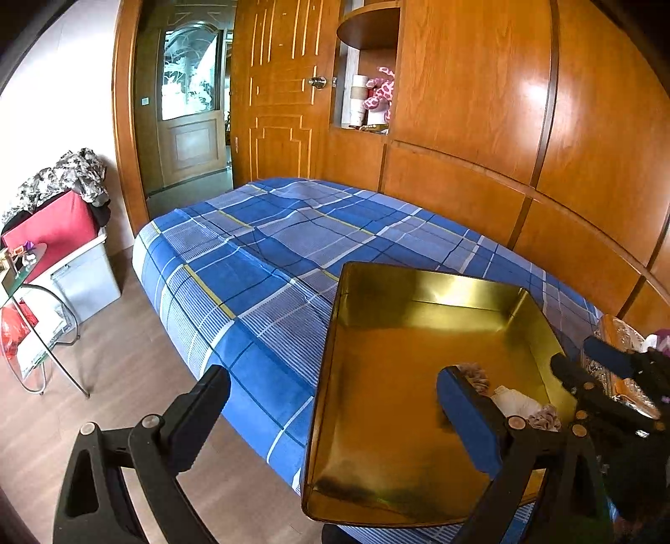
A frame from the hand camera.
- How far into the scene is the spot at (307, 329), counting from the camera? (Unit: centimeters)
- around 28.4 centimeters
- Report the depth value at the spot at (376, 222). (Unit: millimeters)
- around 519 millimeters
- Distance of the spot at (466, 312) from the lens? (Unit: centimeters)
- around 32.3 centimeters
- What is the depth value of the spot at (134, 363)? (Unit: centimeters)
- around 74.5 centimeters
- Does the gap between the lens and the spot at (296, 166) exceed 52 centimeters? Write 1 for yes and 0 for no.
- 1
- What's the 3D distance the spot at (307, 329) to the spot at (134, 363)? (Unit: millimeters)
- around 899 millimeters
